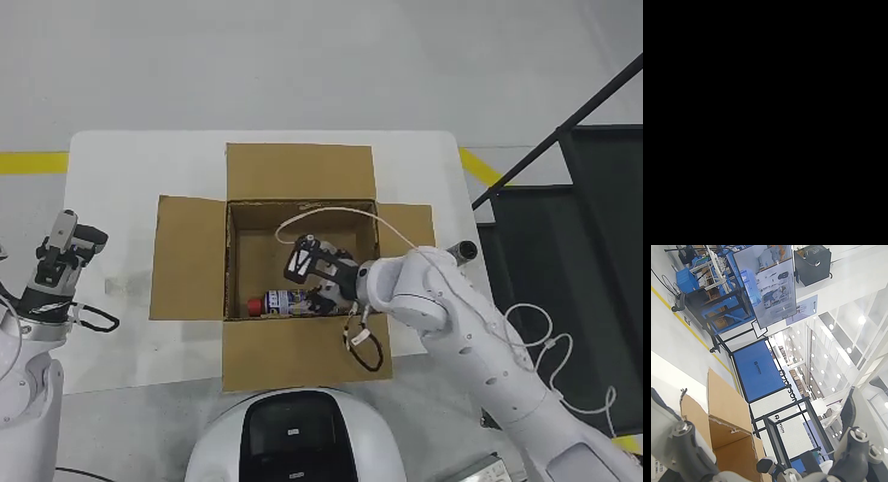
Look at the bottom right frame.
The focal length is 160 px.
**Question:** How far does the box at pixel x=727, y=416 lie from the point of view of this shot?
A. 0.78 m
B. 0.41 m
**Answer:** B. 0.41 m

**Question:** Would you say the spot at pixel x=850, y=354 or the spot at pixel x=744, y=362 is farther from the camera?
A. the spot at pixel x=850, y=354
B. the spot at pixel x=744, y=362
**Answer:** A. the spot at pixel x=850, y=354

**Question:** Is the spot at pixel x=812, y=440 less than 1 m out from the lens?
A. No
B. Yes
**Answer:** A. No

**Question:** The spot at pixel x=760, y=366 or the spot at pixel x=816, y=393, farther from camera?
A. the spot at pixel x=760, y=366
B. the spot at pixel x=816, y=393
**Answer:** B. the spot at pixel x=816, y=393

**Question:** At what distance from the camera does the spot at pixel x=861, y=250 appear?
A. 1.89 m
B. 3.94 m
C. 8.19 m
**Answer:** B. 3.94 m

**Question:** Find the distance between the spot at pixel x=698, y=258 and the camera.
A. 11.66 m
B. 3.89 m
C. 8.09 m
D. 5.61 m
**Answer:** B. 3.89 m

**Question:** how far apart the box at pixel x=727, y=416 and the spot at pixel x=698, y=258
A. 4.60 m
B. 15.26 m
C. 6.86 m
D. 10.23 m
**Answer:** A. 4.60 m

